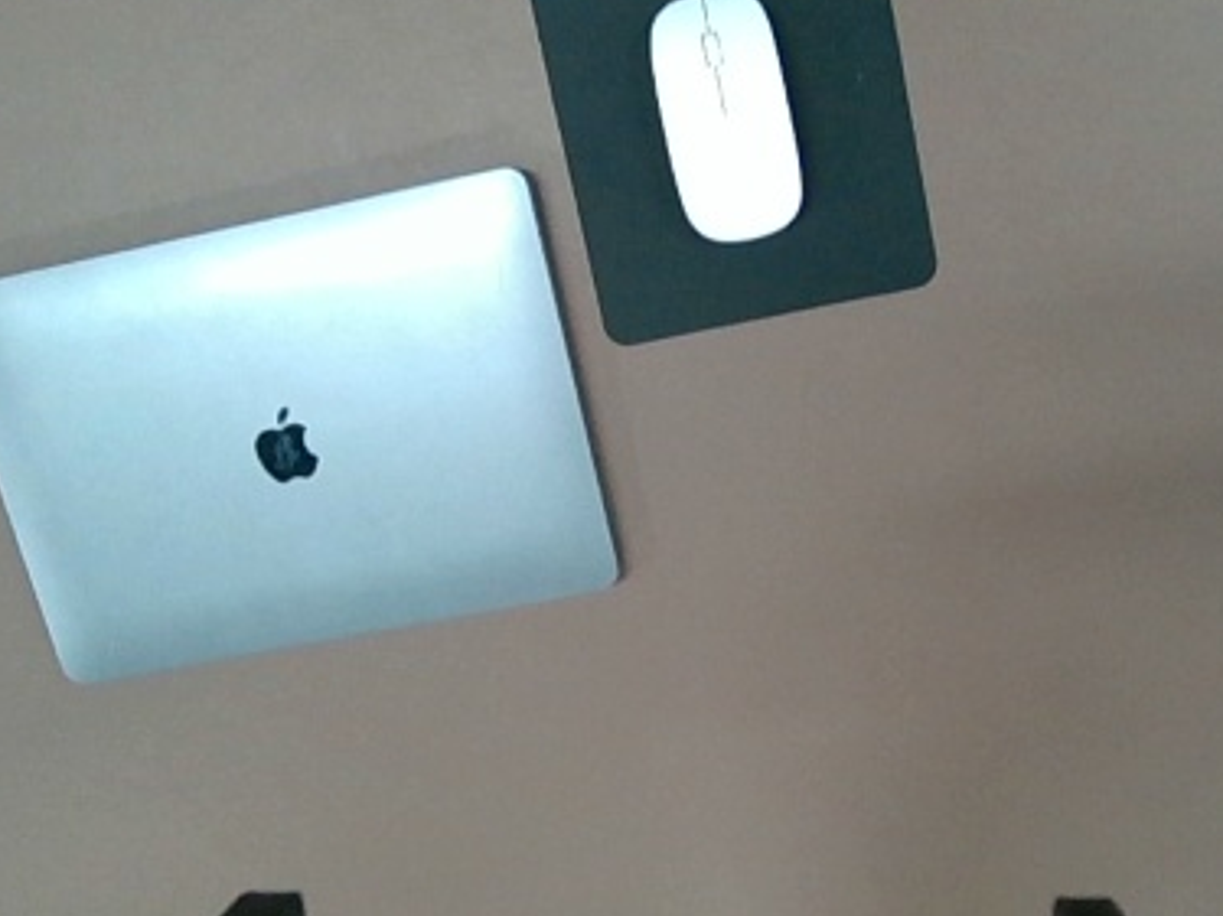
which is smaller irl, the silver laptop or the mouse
the mouse

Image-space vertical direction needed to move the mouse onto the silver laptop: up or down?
down

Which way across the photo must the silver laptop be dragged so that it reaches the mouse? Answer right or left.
right

